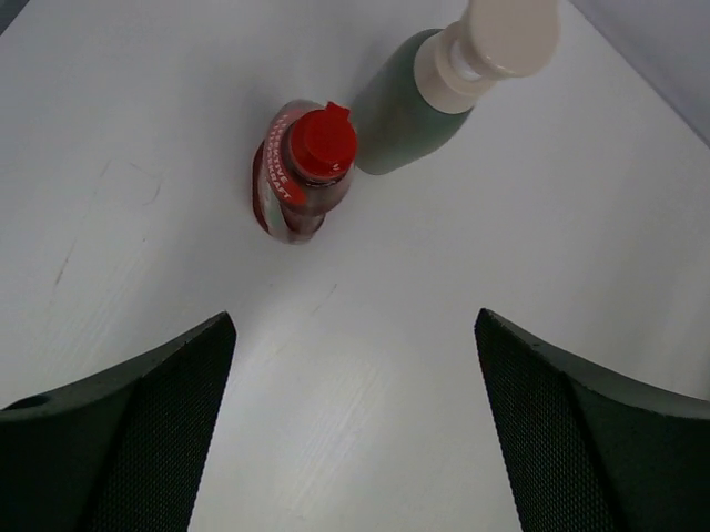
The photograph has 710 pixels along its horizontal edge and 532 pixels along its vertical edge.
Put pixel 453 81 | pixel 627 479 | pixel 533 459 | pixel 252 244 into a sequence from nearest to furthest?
pixel 627 479, pixel 533 459, pixel 453 81, pixel 252 244

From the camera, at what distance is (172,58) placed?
1.142 ft

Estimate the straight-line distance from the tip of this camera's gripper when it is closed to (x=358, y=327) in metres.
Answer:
0.254

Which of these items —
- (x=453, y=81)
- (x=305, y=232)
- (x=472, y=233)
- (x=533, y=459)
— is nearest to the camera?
(x=533, y=459)

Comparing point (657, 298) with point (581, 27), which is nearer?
point (581, 27)

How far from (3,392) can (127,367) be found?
0.327 metres

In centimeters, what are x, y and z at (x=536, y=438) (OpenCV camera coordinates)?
(4.1, 3.9, 9.9)

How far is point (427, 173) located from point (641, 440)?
1.211ft

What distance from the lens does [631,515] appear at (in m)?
0.068

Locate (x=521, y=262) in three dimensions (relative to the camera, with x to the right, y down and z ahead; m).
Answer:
(0.167, -0.008, 0.443)

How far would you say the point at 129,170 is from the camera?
1.130 ft

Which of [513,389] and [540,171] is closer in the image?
[513,389]

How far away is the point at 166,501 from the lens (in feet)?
0.326

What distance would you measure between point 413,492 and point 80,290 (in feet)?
1.152

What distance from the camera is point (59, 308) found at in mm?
337

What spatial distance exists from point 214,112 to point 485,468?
0.428 m

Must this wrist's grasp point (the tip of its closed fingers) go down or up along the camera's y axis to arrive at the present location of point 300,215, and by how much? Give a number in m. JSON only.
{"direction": "up", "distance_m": 0.047}

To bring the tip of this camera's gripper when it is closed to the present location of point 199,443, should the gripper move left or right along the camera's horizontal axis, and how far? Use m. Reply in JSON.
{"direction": "left", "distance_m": 0.042}

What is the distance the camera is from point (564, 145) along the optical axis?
45.0 centimetres

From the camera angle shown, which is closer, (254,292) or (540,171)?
(254,292)

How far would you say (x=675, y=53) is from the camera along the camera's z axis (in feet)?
1.447

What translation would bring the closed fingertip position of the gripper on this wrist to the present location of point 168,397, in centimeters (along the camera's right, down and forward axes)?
(-4.2, 1.2, -4.9)

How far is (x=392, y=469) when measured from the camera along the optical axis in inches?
16.41

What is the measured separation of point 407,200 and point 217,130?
0.177 meters

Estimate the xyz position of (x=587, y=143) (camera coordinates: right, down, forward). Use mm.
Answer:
(243, -134, 457)

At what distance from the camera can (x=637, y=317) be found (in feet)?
1.599

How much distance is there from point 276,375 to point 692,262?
1.615 feet
